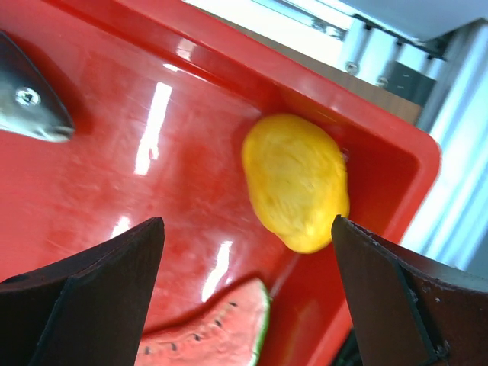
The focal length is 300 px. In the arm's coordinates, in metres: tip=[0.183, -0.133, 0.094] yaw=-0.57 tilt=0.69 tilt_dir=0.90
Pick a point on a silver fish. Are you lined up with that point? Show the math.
Silver fish: pixel (33, 112)
Spot straight below the gripper: (239, 190)
Offset right in the picture ~ -0.119 m
Offset up in the picture ~ 0.056 m
Picture right, in the arm's axes = (cos(yaw), sin(yaw)) = (cos(-0.57), sin(-0.57)) = (0.842, -0.540)
Picture up, in the arm's axes = (-sin(yaw), cos(yaw)) = (0.540, 0.842)
Move = offset right * picture right + offset up * picture up = -0.119 * (0.842, -0.540) + 0.056 * (0.540, 0.842) = (-0.070, 0.111) m
Goal = tip + move = (0.183, -0.133) + (-0.070, 0.111) = (0.113, -0.022) m
Distance to move = sqrt((-0.070)**2 + 0.111**2) = 0.131 m
Lined up (within 0.02 m)? 0.131 >= 0.02, so no
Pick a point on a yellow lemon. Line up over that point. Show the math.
Yellow lemon: pixel (293, 164)
Spot straight below the gripper: (239, 190)
Offset right in the picture ~ 0.030 m
Offset up in the picture ~ 0.026 m
Picture right, in the arm's axes = (cos(yaw), sin(yaw)) = (cos(-0.57), sin(-0.57)) = (0.842, -0.540)
Picture up, in the arm's axes = (-sin(yaw), cos(yaw)) = (0.540, 0.842)
Move = offset right * picture right + offset up * picture up = 0.030 * (0.842, -0.540) + 0.026 * (0.540, 0.842) = (0.039, 0.006) m
Goal = tip + move = (0.183, -0.133) + (0.039, 0.006) = (0.222, -0.127) m
Distance to move = sqrt(0.039**2 + 0.006**2) = 0.039 m
Lined up before the move (within 0.02 m)? 0.039 >= 0.02, so no
